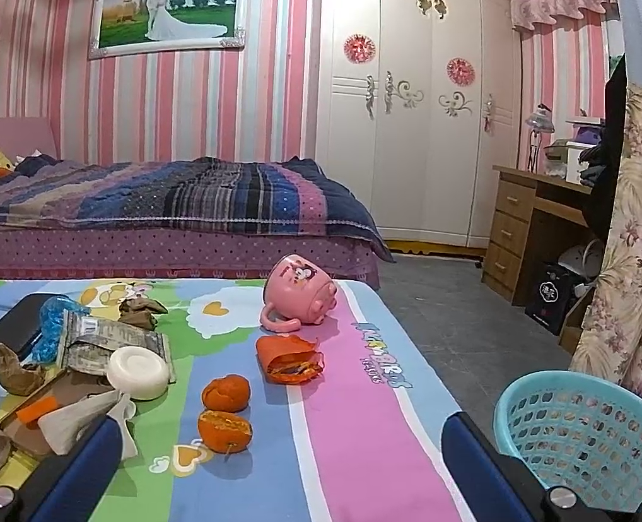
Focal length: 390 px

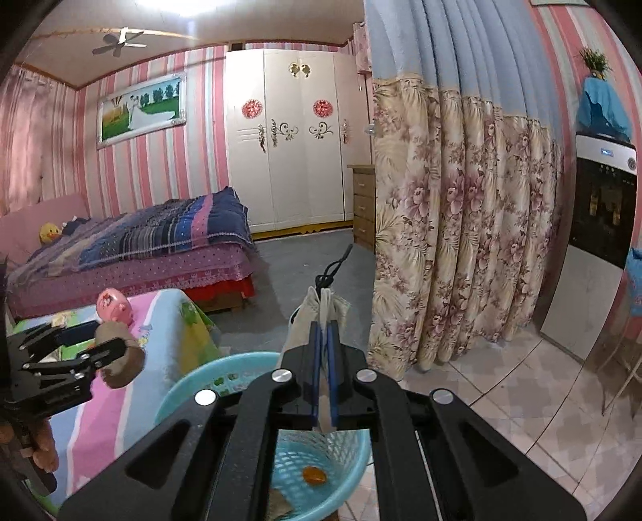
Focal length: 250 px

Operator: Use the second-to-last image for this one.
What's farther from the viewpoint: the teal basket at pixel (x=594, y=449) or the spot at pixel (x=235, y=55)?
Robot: That would be the spot at pixel (x=235, y=55).
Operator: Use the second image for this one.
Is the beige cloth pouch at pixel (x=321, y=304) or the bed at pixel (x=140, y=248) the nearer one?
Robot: The nearer one is the beige cloth pouch.
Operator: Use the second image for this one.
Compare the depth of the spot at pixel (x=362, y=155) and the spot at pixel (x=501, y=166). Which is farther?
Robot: The spot at pixel (x=362, y=155), it's more distant.
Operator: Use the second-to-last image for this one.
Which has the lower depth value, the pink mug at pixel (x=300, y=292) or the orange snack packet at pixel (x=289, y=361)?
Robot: The closer one is the orange snack packet.
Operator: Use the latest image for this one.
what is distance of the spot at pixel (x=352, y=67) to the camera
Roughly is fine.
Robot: Roughly 7 ft from the viewpoint.
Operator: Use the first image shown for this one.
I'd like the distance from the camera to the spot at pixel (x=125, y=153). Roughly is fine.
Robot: 9 ft.
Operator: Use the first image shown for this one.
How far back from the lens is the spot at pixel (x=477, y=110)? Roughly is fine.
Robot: The spot at pixel (x=477, y=110) sits about 8 ft away.
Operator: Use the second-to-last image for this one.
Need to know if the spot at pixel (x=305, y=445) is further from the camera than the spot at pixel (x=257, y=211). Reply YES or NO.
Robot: NO
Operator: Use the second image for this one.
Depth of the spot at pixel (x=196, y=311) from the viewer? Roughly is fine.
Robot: Somewhere near 2 ft.
